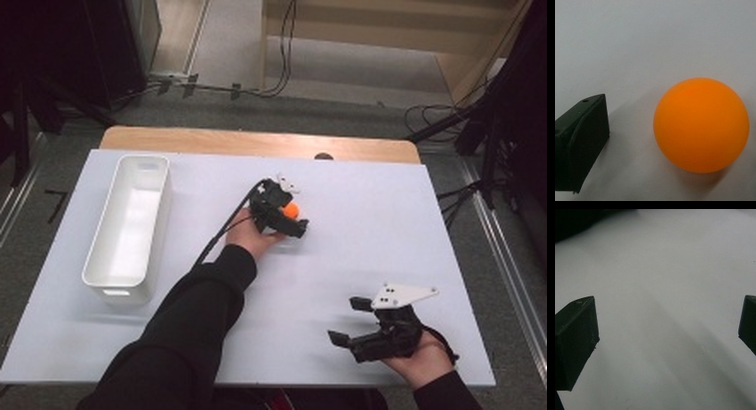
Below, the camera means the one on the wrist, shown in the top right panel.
For the orange ball @ 701,125, the width is 1.5in.
In camera coordinates, the orange ball @ 701,125 has a depth of 2.6in.
